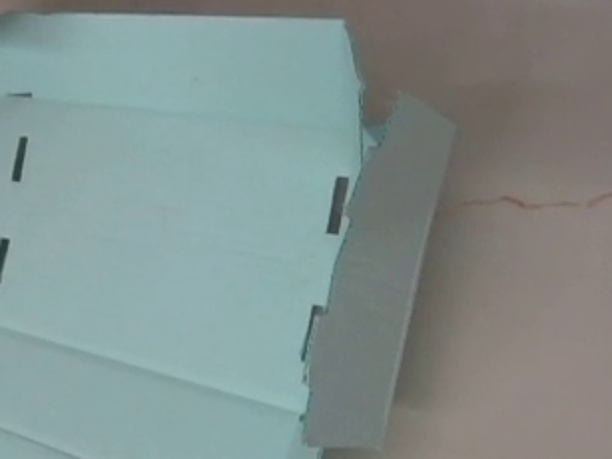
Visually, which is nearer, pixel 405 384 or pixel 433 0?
pixel 405 384

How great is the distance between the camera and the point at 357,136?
0.932 ft

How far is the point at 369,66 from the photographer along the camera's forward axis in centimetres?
30.4

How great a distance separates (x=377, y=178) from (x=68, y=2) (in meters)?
0.217

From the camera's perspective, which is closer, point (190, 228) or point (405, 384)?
point (405, 384)

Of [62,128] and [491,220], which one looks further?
[62,128]

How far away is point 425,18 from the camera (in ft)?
0.994

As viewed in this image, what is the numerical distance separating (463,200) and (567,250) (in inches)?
1.44

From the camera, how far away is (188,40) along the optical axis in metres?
0.277

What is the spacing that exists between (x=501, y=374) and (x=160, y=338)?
12.3 centimetres

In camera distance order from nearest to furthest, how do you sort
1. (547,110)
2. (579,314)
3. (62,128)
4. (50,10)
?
(579,314) → (547,110) → (62,128) → (50,10)

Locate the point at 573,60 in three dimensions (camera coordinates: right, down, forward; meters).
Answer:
(0.088, -0.056, 0.281)

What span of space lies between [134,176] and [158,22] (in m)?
0.067

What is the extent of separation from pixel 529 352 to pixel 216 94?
0.465 ft

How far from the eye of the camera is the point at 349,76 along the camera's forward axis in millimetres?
266

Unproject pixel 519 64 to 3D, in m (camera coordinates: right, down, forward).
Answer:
(0.073, -0.057, 0.287)

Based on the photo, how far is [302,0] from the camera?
32.3cm

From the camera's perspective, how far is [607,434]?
243 millimetres

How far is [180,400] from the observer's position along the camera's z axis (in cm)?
28.6

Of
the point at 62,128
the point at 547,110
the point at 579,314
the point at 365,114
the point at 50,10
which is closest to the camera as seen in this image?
the point at 579,314

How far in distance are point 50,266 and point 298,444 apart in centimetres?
13.0

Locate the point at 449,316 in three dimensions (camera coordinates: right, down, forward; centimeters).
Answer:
(4.6, 2.9, 26.7)

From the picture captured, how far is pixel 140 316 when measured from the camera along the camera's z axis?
0.989ft
